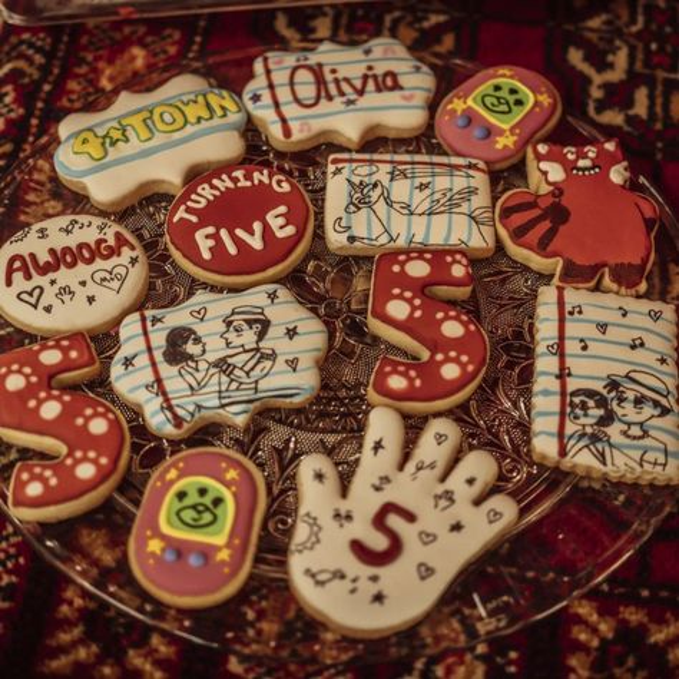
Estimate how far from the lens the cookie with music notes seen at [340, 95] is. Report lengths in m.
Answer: In camera coordinates, the cookie with music notes seen at [340, 95] has a depth of 0.743 m.
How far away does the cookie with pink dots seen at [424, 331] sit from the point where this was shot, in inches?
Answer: In camera coordinates, the cookie with pink dots seen at [424, 331] has a depth of 26.4 in.
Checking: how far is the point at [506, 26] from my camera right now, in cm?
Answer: The estimated depth of the point at [506, 26] from the camera is 86.9 cm.
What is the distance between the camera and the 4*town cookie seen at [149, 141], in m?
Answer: The camera sees the 4*town cookie seen at [149, 141] at a depth of 0.724 m.
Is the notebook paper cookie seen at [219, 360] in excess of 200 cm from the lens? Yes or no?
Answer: No.
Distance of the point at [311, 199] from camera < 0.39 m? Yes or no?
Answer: No.
